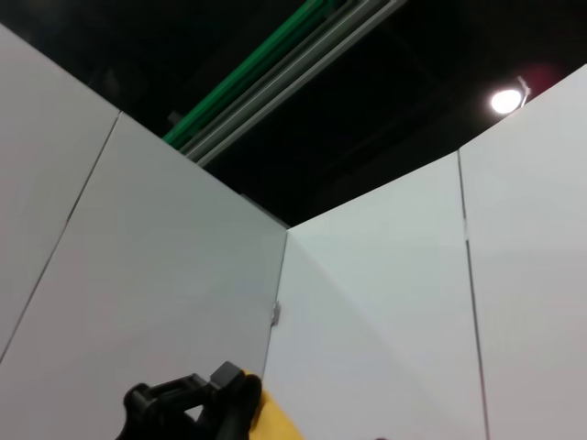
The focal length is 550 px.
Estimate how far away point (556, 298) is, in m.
0.667
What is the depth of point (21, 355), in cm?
68.1
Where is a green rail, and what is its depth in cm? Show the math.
Location: (304, 20)
Edges: (241, 63), (257, 79)
Size in pixels = sqrt((257 - 241)^2 + (79 - 63)^2) = 23 px
True size ≈ 9.1 cm
Depth = focal length * true size / size in pixels = 550 * 9.1 / 23 = 217.6 cm
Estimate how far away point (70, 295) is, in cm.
75.3
